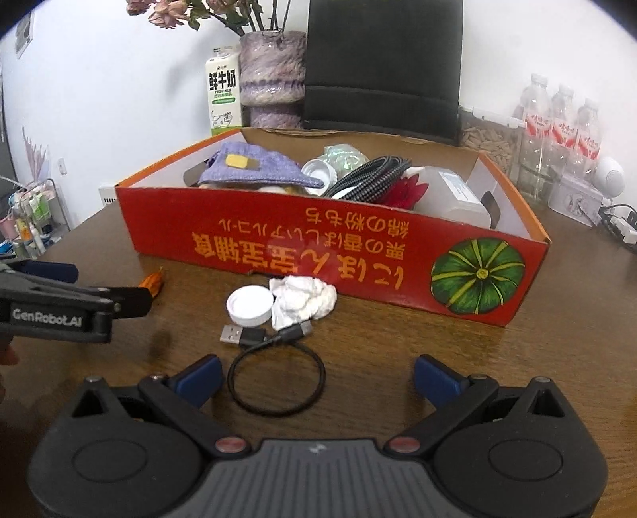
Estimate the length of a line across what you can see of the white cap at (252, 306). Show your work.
True span ≈ 3.1 cm
Opposite edges: (225, 306), (272, 306)
Span in pixels = 272 − 225 = 47 px
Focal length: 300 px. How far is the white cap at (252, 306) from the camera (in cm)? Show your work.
Distance = focal length × true span ÷ span in pixels = 300 × 3.1 ÷ 47 = 19.8 cm
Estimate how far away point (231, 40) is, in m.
0.487
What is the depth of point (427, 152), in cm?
32.2
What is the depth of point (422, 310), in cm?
19.2
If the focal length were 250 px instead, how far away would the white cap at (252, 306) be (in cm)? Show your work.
Distance = focal length × true span ÷ span in pixels = 250 × 3.1 ÷ 47 = 16.5 cm
